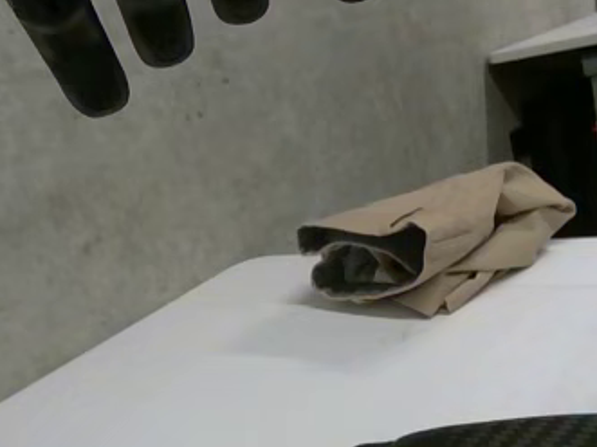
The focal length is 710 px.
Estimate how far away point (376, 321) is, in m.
0.663
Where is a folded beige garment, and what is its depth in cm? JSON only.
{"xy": [428, 238], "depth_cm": 60.9}
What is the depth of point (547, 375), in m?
0.498
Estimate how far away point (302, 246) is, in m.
0.711
